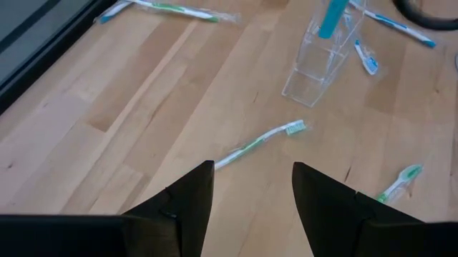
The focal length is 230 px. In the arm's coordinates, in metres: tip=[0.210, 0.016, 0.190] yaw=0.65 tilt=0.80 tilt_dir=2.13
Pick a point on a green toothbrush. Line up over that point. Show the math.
Green toothbrush: pixel (408, 175)
Where the gripper would land: (225, 214)
Gap right in the picture ≈ 0.256 m
Gap up in the picture ≈ 0.053 m
Picture right, in the arm's axes = (cos(yaw), sin(yaw)) = (cos(0.65), sin(0.65)) = (0.796, 0.605)
Picture up, in the arm's axes = (-sin(yaw), cos(yaw)) = (-0.605, 0.796)
Move = gap right × picture right + gap up × picture up = 0.256 × (0.796, 0.605) + 0.053 × (-0.605, 0.796) = (0.172, 0.197) m
Goal = tip + move = (0.210, 0.016) + (0.172, 0.197) = (0.382, 0.213) m
Distance to move = √(0.172² + 0.197²) = 0.262 m
Lined up before the move (within 0.02 m)? 0.262 ≥ 0.02, so no
